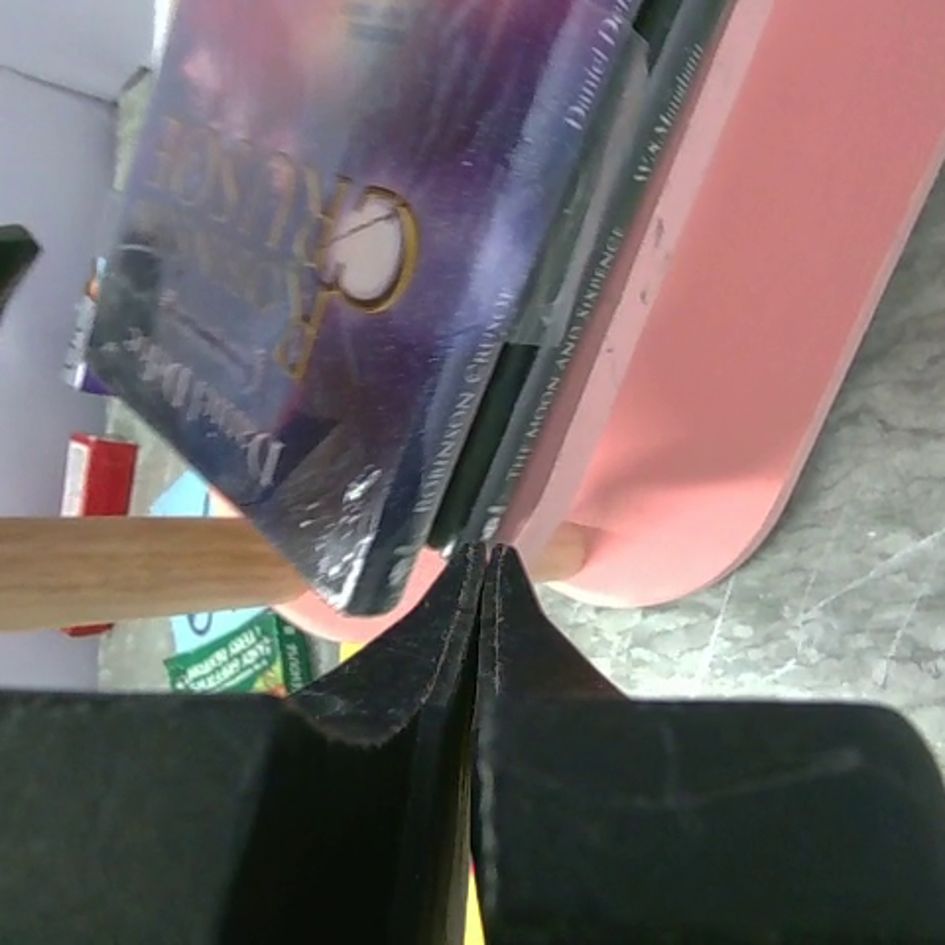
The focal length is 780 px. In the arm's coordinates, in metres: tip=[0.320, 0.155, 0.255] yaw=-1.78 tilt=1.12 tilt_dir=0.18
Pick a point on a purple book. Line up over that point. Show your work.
Purple book: pixel (345, 195)
Spot straight below the gripper: (856, 556)
Error right in the image ≈ -0.030 m
Error up in the image ≈ 0.078 m
Image right, in the arm's axes = (cos(yaw), sin(yaw)) = (cos(-1.78), sin(-1.78)) = (-0.208, -0.978)
Image up, in the arm's axes = (-sin(yaw), cos(yaw)) = (0.978, -0.208)
Move = error right · image right + error up · image up = -0.030 · (-0.208, -0.978) + 0.078 · (0.978, -0.208) = (0.083, 0.013) m
Target = tip + move = (0.320, 0.155) + (0.083, 0.013) = (0.403, 0.168) m
Length of the move = √(0.083² + 0.013²) = 0.084 m
Lined up already (within 0.02 m)? 0.084 ≥ 0.02, so no
